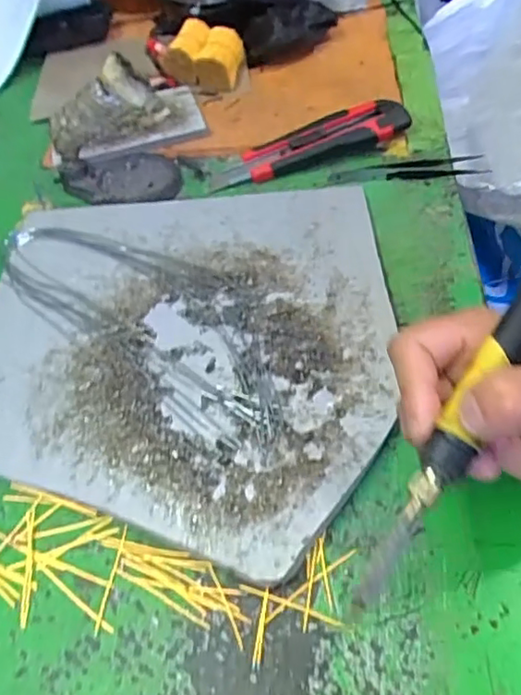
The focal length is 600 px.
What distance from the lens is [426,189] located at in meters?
0.452

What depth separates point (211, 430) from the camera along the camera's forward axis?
0.324 metres

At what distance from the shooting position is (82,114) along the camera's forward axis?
1.441 feet

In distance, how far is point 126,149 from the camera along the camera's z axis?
504mm

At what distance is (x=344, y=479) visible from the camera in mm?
297

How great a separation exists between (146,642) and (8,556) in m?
0.082

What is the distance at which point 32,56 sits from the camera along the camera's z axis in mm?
631

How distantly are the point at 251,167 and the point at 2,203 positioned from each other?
7.88 inches

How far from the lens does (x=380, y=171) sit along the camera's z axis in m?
0.460

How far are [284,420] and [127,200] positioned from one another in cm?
24.5

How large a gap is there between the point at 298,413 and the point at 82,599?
0.432 ft

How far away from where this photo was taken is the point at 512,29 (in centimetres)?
84.7

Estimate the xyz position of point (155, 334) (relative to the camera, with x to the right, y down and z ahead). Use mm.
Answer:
(-63, -8, 372)

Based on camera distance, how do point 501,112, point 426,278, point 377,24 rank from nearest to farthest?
point 426,278 → point 377,24 → point 501,112

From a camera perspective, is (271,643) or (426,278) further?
(426,278)

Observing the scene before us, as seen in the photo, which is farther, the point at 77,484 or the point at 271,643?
the point at 77,484

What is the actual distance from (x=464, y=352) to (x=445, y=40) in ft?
2.494

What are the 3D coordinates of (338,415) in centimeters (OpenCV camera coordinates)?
(4.2, 3.6, 32.1)

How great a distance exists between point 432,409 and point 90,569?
0.579 feet

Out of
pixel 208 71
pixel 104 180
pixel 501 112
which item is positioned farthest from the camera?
pixel 501 112

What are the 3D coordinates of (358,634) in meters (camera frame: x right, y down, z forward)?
(0.042, 0.122, 0.265)

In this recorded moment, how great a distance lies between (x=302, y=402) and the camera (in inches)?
12.93

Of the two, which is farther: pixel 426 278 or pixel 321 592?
pixel 426 278
